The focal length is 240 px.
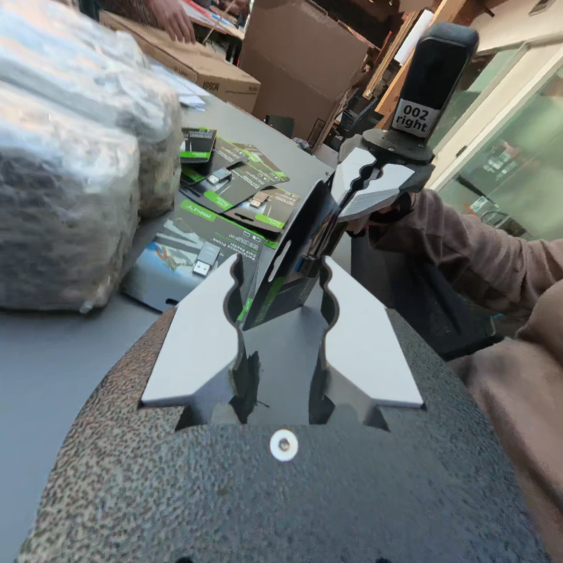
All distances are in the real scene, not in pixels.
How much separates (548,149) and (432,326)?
12.896 feet

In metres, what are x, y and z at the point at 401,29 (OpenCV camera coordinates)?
(2.095, -4.396, 4.120)

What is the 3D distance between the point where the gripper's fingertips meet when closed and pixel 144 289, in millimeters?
116

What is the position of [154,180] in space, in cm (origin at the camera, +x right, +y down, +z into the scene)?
(-11.2, -8.9, 20.8)

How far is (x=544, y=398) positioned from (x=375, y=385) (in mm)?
253

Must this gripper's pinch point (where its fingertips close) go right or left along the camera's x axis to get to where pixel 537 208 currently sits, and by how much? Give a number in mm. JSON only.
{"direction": "right", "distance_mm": 2667}

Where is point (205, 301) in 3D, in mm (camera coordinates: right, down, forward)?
(-31, 8, 95)

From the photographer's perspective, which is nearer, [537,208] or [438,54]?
[438,54]

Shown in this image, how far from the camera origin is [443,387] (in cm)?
6.5

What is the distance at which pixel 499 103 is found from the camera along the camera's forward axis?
3197 mm

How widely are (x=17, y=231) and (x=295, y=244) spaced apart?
0.448 feet

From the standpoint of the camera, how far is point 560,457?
0.174 metres

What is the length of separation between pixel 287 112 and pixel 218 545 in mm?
1544

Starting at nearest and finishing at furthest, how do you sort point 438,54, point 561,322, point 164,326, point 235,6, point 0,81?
point 164,326
point 0,81
point 438,54
point 561,322
point 235,6

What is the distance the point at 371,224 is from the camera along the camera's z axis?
1.028 ft

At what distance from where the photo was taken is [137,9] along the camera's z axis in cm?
86.2

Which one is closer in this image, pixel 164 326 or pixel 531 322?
pixel 164 326

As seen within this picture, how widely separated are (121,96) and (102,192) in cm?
10.8

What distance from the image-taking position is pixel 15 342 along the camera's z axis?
0.138 meters

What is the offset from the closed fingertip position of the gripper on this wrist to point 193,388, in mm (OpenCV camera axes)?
(-24, 44, -88)

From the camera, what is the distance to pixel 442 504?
42 millimetres

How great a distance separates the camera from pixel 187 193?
29.9 cm

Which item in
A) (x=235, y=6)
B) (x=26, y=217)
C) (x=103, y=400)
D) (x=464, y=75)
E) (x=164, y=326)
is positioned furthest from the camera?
(x=464, y=75)

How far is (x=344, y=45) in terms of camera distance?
42.27 inches

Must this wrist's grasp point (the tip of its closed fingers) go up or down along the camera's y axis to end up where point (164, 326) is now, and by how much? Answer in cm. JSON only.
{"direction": "down", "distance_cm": 3.1}

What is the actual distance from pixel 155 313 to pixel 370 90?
629.8 centimetres
